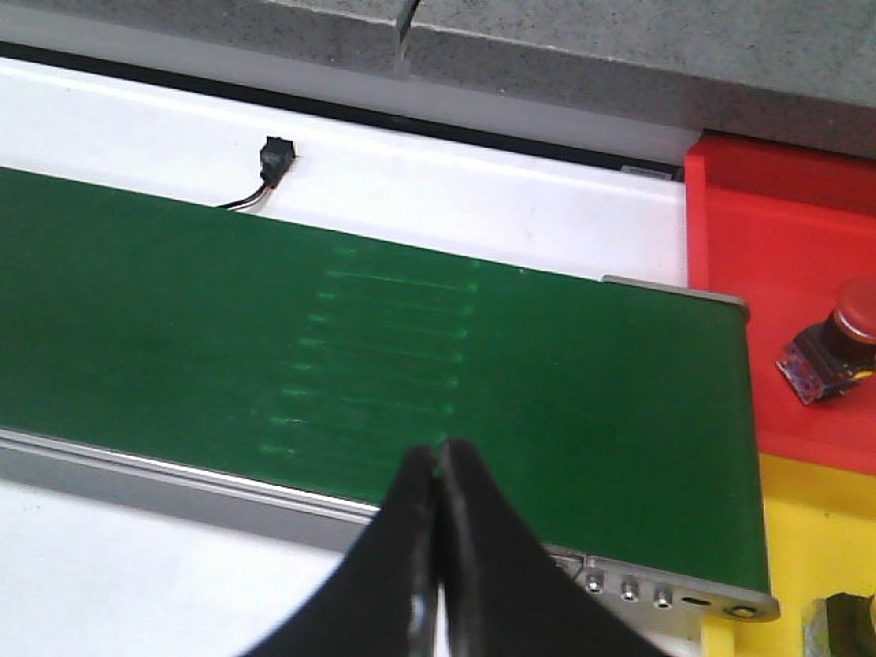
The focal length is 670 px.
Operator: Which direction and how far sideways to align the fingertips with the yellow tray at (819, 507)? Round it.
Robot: From here, 20 cm right.
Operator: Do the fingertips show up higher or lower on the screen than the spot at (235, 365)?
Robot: In the image, the fingertips appear lower than the spot at (235, 365).
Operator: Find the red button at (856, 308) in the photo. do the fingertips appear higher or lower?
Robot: The fingertips are lower in the photo.
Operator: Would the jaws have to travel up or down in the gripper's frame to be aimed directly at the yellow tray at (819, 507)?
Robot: It's down.
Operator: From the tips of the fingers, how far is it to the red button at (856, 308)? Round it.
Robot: 32 cm from the fingertips.
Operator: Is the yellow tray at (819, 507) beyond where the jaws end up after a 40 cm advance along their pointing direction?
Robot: no
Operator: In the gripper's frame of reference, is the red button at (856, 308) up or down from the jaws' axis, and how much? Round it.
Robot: It's 5 cm down.
